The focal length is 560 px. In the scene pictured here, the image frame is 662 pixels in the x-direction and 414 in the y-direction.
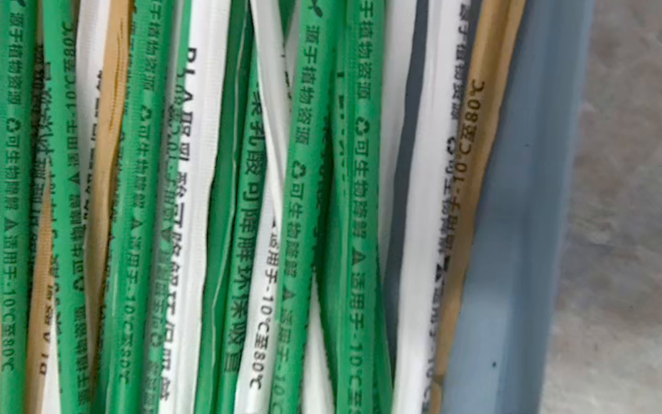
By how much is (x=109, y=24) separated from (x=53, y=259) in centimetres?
6.6

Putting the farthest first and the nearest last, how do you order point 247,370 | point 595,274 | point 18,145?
point 18,145, point 247,370, point 595,274

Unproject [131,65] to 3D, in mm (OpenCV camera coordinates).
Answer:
(-55, -38, 162)

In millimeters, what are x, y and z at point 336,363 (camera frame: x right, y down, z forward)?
(2, 37, 152)

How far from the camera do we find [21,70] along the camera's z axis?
183 millimetres

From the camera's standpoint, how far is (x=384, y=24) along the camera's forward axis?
0.434ft

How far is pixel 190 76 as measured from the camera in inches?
5.86

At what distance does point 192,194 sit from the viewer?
0.508 ft

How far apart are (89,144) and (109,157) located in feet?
0.036

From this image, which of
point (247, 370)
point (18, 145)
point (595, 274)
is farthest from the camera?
point (18, 145)

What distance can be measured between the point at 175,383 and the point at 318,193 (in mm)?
67

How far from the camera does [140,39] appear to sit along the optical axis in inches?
6.22

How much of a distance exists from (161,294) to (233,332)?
0.023 meters

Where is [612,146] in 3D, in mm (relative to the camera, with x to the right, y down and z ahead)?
(70, -14, 131)

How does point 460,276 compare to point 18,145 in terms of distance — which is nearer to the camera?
point 460,276

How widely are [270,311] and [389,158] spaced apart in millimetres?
53

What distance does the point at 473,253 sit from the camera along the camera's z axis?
0.481 feet

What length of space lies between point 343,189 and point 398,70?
1.21 inches

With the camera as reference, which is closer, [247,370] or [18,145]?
[247,370]

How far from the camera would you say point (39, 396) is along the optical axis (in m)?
0.204

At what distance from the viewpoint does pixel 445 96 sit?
0.132 m

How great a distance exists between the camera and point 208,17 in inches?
5.71

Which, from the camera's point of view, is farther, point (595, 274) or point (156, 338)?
point (156, 338)
